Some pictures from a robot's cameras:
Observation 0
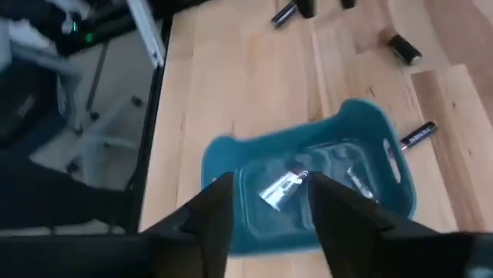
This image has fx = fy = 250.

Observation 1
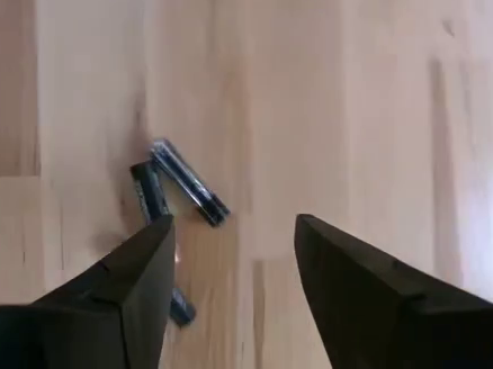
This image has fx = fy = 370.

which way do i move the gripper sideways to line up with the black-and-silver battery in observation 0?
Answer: Right.
